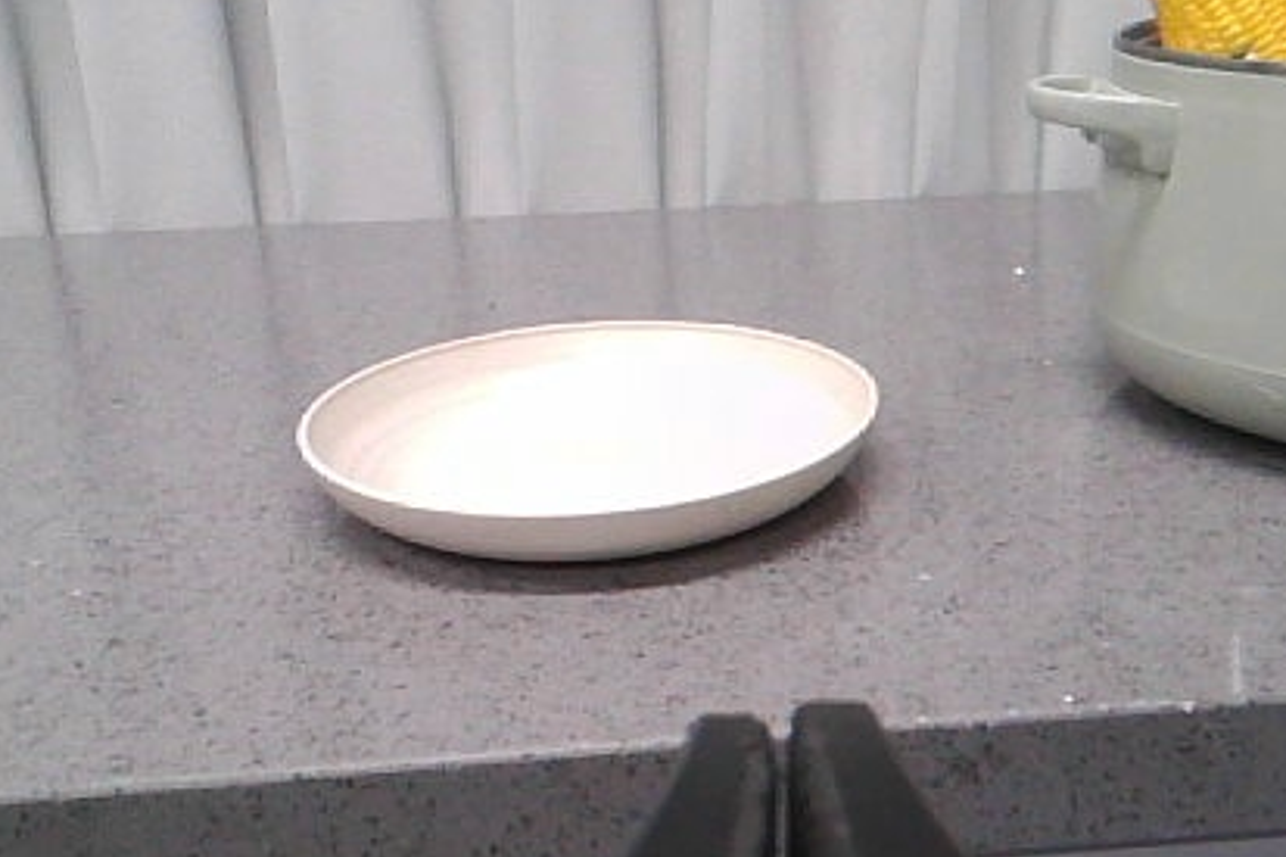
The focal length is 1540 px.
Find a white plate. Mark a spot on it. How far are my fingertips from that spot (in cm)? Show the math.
Where the fingertips would meet: pixel (777, 810), depth ≈ 12.0 cm
White plate: pixel (565, 440), depth ≈ 56.0 cm
Ahead = object depth - fingertip depth = 56.0 - 12.0 = 44.0 cm
Right of the fingertips ≈ -7.6 cm
Down from the fingertips ≈ -2.4 cm
Total distance = √(ahead² + right² + down²) = √(44.0² + (-7.6)² + (-2.4)²) = 44.7 cm
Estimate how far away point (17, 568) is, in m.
0.488
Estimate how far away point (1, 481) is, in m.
0.558
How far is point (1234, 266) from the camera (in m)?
0.508
